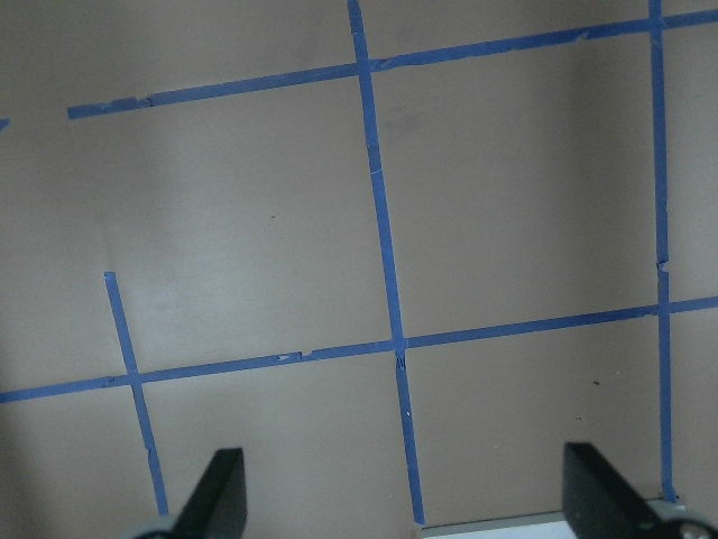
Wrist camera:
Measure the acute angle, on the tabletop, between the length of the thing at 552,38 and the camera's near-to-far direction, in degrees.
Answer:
79
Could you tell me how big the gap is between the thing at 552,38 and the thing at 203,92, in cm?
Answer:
1.3
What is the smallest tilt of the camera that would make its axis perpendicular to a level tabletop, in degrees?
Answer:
12
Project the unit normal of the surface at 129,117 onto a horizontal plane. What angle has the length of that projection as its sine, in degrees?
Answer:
0
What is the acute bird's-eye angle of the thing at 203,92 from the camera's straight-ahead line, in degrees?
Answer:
79
